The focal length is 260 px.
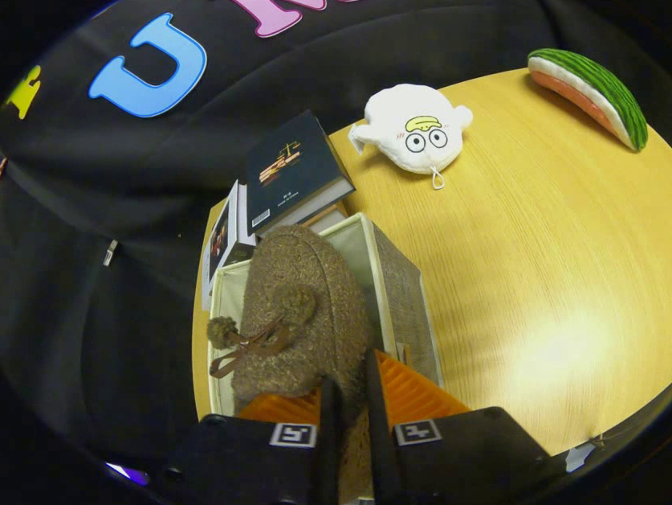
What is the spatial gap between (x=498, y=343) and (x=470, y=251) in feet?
0.453

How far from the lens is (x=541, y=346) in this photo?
20.9cm

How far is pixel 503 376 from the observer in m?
0.222

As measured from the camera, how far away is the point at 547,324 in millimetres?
215

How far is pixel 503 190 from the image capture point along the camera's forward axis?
0.307 m

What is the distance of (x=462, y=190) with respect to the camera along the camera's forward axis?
0.343m

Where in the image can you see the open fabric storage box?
[403,295]

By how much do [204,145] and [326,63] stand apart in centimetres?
40.6

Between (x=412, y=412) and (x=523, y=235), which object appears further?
(x=523, y=235)

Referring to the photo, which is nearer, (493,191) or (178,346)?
(493,191)

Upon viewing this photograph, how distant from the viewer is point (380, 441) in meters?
0.066

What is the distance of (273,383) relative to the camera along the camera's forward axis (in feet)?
0.342

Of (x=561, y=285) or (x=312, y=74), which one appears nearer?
(x=561, y=285)

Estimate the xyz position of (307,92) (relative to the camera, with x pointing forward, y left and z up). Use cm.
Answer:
(54.0, 7.8, 45.7)

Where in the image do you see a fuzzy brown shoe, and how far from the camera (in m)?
(303, 311), 0.132 m

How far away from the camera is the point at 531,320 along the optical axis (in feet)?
0.752

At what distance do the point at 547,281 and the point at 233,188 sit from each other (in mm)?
534

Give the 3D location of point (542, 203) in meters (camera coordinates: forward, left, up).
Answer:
(0.267, -0.274, 0.075)

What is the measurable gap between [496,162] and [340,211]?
258 mm
